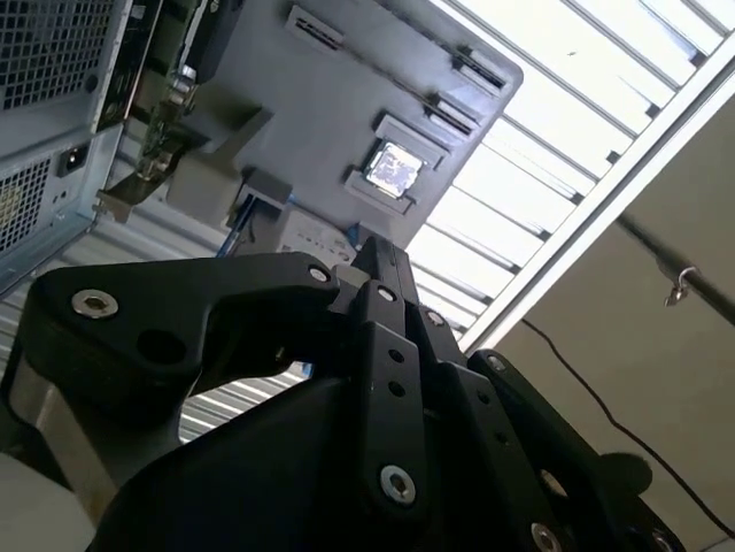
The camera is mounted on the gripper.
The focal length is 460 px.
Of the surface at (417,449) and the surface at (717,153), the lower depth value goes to the surface at (417,449).
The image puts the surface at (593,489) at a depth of 83 mm.
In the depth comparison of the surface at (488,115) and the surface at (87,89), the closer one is the surface at (87,89).
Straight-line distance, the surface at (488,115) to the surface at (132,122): 266 mm.
